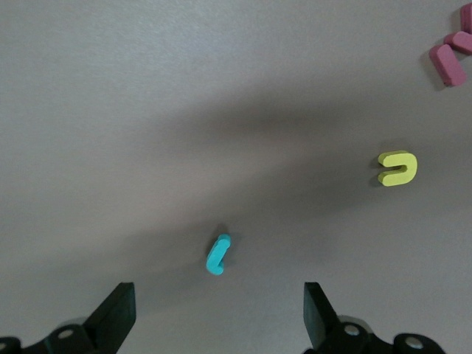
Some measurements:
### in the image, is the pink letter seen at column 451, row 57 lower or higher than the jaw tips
higher

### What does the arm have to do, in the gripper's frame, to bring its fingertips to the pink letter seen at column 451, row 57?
right 143 millimetres / up 137 millimetres / forward 25 millimetres

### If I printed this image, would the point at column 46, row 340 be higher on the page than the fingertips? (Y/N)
N

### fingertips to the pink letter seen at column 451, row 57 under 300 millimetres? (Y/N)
Y

